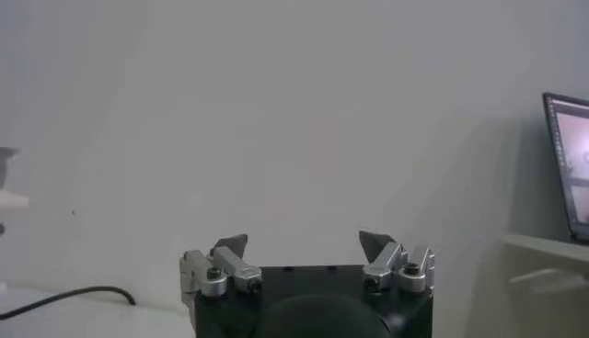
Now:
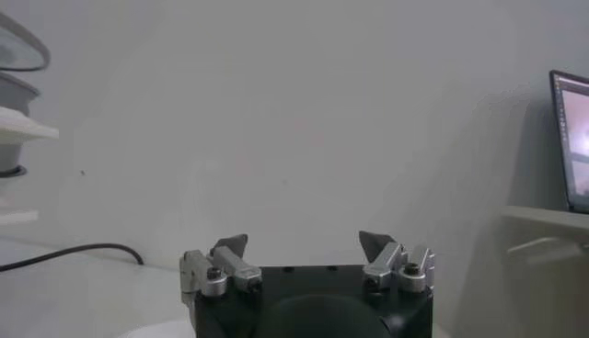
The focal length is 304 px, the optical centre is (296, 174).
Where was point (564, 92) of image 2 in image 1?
[559, 114]
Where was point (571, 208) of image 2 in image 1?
[572, 237]
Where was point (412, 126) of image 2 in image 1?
[405, 154]
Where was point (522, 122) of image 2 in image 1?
[517, 146]
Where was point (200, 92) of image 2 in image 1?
[190, 129]
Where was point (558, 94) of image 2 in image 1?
[552, 116]
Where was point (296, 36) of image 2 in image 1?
[285, 69]
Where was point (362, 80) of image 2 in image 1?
[352, 110]
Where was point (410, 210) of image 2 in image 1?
[408, 240]
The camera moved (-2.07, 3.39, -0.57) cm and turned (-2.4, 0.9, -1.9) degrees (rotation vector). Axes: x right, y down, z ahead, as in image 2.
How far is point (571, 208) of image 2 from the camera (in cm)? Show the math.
In image 1: (572, 237)
Lens distortion: small
With the camera's turn undone = (572, 237) rotated by (2.4, -0.9, 1.9) degrees = (559, 232)
Parallax in y = 232 - 208 = 24 px
Pixels from centre = 232 - 174 = 58 px
Depth = (focal length * move down - pixels from centre * move ahead) / parallax = (304 * 3.39 - 58 * (-0.57)) / 24 = (1030.56 - (-33.06)) / 24 = 1063.62 / 24 = 44.3 cm
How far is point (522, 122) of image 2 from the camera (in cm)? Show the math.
In image 1: (517, 146)
Lens distortion: small
With the camera's turn undone = (517, 146) rotated by (2.4, -0.9, 1.9) degrees = (512, 141)
Parallax in y = 141 - 122 = 19 px
Pixels from centre = 141 - 174 = -33 px
Depth = (focal length * move down - pixels from centre * move ahead) / parallax = (304 * 3.39 - (-33) * (-0.57)) / 19 = (1030.56 - 18.81) / 19 = 1011.75 / 19 = 53.2 cm
